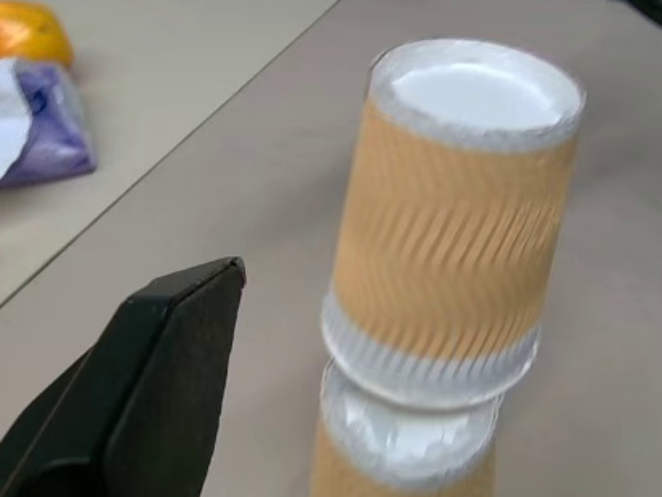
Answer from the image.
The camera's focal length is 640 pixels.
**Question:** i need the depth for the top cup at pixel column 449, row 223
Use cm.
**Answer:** 14 cm

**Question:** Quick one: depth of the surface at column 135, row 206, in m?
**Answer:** 0.39 m

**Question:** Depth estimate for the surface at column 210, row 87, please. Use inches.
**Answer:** 20 in

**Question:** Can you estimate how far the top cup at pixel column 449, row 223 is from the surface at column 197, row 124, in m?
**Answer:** 0.36 m

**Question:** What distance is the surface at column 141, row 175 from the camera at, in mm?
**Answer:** 416 mm

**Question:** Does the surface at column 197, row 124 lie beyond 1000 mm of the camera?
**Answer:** nope

